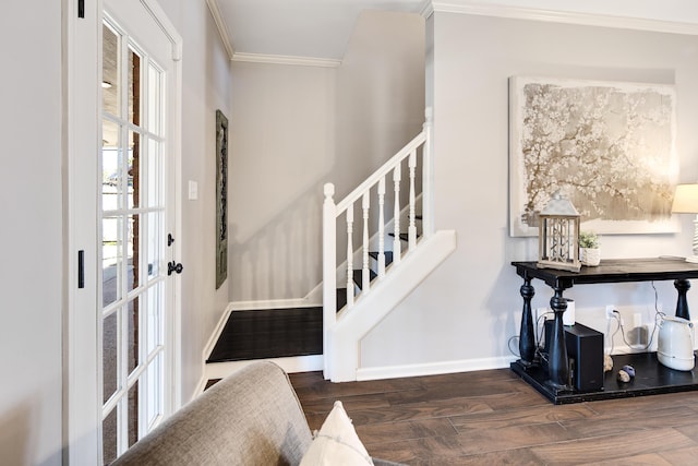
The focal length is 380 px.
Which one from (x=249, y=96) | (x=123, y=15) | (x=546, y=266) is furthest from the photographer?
(x=249, y=96)

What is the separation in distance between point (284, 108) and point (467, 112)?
185cm

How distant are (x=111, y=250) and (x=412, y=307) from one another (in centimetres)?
196

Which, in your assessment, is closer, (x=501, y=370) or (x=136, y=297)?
(x=136, y=297)

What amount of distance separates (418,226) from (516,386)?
5.40ft

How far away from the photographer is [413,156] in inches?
107

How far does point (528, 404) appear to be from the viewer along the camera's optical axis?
7.64ft

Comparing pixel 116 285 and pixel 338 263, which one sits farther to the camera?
pixel 338 263

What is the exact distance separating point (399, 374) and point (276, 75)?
9.67ft

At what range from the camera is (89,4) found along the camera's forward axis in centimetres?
105

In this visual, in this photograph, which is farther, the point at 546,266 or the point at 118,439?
the point at 546,266

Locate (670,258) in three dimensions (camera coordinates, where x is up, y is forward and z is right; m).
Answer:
(-0.19, 2.98, 2.49)

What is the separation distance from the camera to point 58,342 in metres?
0.92

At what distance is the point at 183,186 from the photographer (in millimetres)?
2041

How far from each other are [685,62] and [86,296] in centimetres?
420

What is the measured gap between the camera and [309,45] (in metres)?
3.42

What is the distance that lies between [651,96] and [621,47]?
1.45 ft

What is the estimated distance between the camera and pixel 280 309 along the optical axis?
12.4 ft

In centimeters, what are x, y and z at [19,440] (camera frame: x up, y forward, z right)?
(-42, 79, -68)

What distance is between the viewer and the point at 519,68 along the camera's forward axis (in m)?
2.81

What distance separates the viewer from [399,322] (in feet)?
8.90

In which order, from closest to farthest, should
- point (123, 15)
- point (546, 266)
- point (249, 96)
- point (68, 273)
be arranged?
point (68, 273)
point (123, 15)
point (546, 266)
point (249, 96)

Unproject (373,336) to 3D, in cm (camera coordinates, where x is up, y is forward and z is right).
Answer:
(-73, 269, 17)
